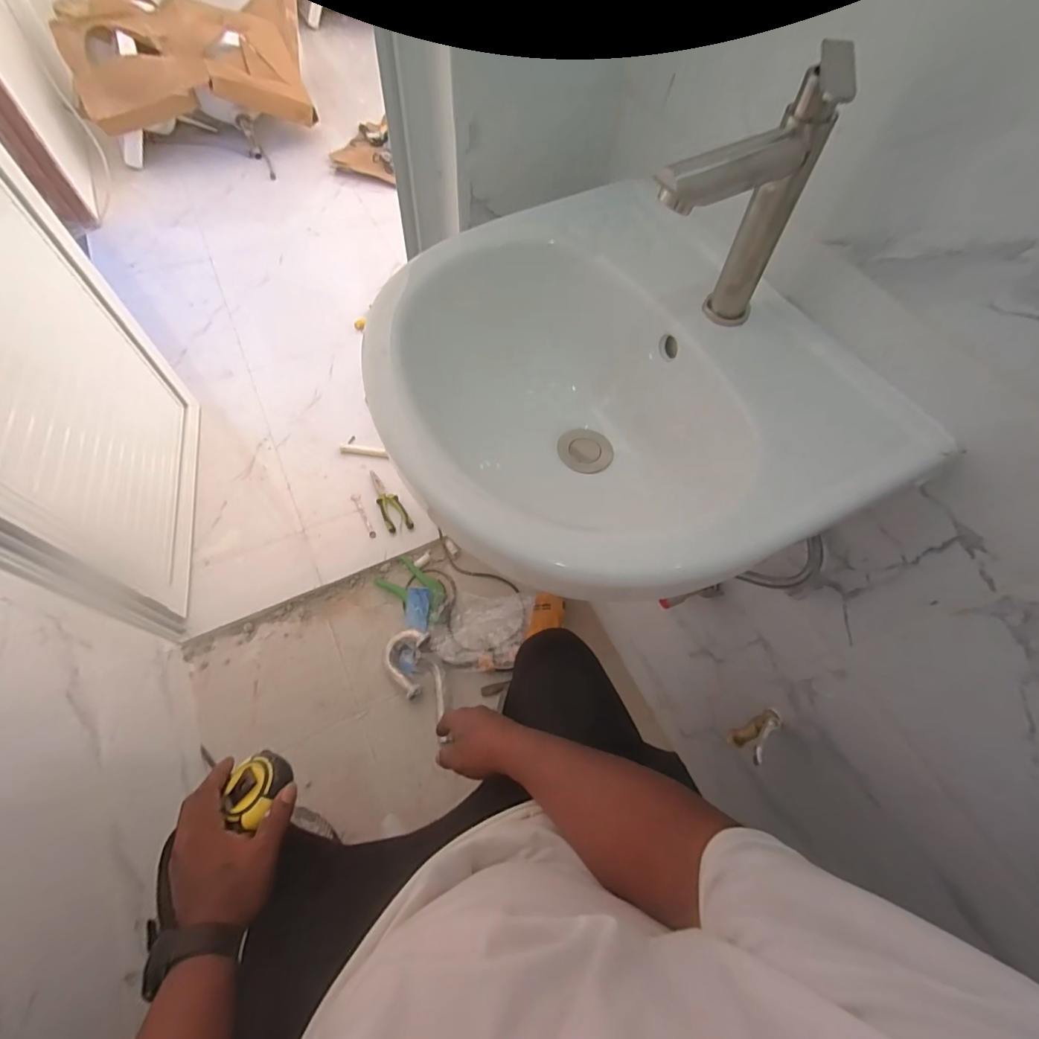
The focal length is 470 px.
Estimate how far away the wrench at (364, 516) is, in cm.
115.8
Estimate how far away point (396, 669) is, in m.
0.99
